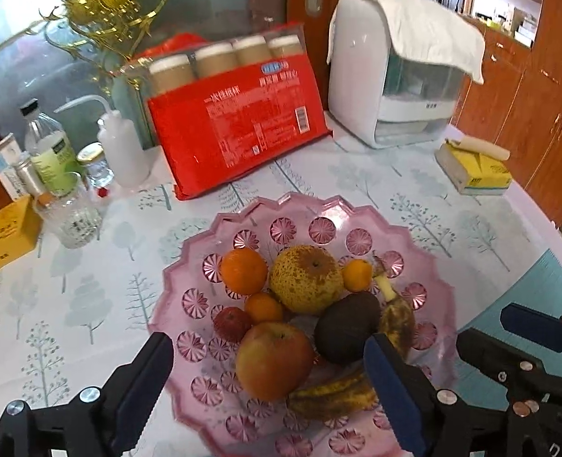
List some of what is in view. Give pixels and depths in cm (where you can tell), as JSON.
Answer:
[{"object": "speckled pear", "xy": [307, 279], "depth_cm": 25.6}, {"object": "pink glass fruit bowl", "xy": [432, 319]}, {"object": "avocado", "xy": [345, 333], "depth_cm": 23.4}, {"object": "apple", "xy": [274, 361], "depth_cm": 20.5}, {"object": "white appliance", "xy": [403, 83], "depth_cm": 40.9}]

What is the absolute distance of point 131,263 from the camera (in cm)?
33.6

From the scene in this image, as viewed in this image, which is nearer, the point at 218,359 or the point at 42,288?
the point at 218,359

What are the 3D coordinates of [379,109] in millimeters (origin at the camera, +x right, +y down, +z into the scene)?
(163, -198, 430)

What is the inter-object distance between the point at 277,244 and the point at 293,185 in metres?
0.144

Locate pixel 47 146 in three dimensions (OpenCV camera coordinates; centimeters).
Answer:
(-36.0, -14.2, 33.1)

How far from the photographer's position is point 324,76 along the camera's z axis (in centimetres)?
54.3

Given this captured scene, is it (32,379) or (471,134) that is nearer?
(32,379)

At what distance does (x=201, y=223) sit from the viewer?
14.97 inches

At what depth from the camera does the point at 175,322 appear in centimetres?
23.0

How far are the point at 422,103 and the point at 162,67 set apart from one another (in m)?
0.417

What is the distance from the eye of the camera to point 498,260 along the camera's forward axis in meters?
0.354

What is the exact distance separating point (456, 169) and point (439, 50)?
21.4cm

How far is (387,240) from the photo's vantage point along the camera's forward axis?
0.298 meters

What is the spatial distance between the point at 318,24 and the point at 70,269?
0.612 metres

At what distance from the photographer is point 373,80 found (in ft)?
1.335

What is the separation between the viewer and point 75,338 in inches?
10.28

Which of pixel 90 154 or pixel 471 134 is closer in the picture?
pixel 90 154
